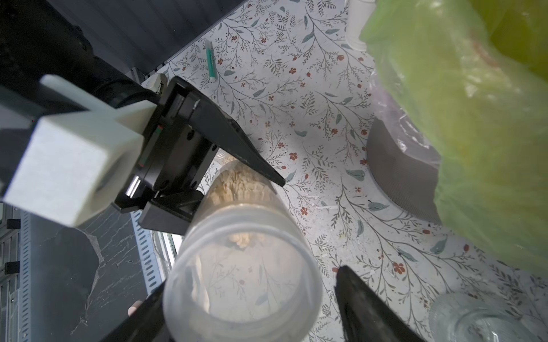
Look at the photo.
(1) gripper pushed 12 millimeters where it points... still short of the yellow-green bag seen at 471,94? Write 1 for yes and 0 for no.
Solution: 1
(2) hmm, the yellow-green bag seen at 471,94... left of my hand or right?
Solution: For the yellow-green bag seen at 471,94, it's right.
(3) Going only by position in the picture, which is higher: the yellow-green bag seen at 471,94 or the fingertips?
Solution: The yellow-green bag seen at 471,94 is higher in the picture.
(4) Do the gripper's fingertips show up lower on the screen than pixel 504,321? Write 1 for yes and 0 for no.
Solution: 0.
